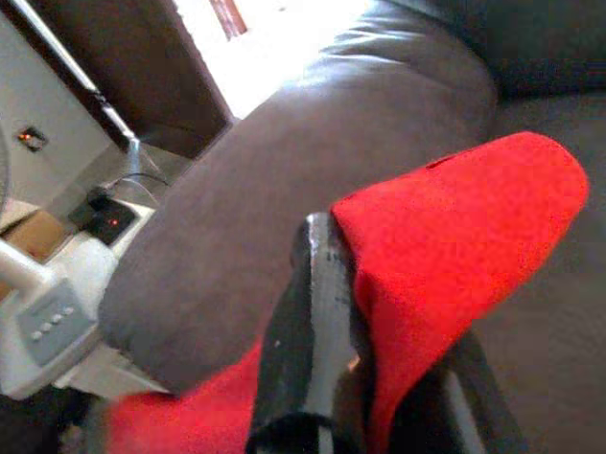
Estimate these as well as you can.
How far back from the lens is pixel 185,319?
About 281 millimetres
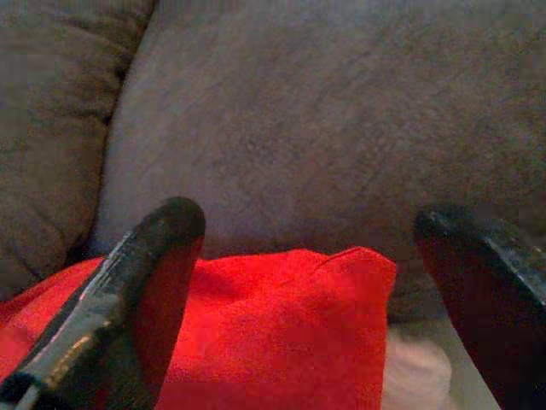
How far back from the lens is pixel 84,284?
About 62 millimetres
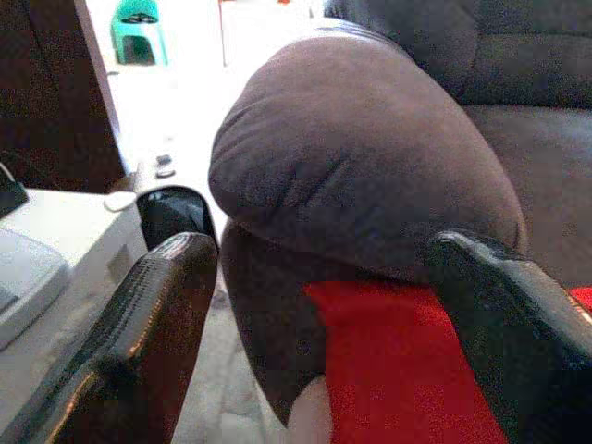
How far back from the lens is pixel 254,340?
About 406 millimetres
